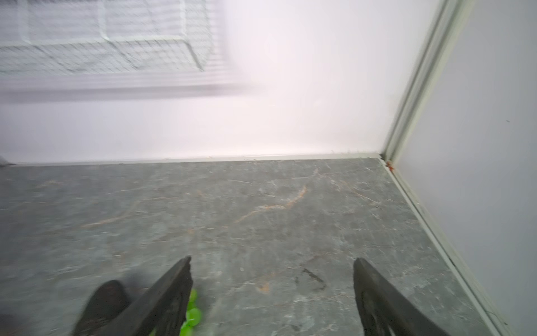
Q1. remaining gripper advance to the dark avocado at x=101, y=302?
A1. Still 8.5 cm.

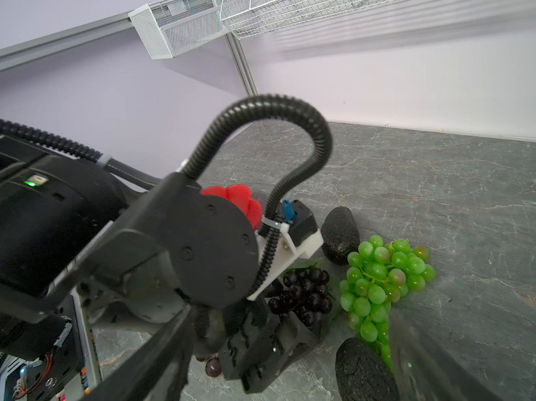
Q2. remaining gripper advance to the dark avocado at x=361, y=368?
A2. Still 5.4 cm.

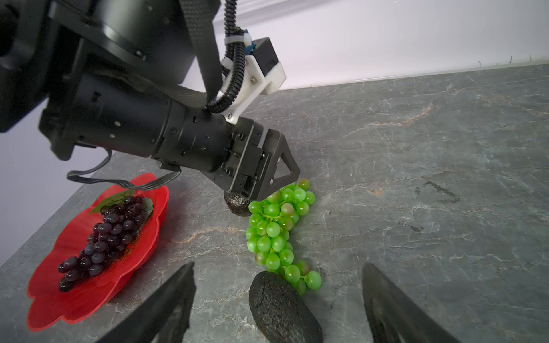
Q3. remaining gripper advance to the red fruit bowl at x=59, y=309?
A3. Still 11.0 cm.

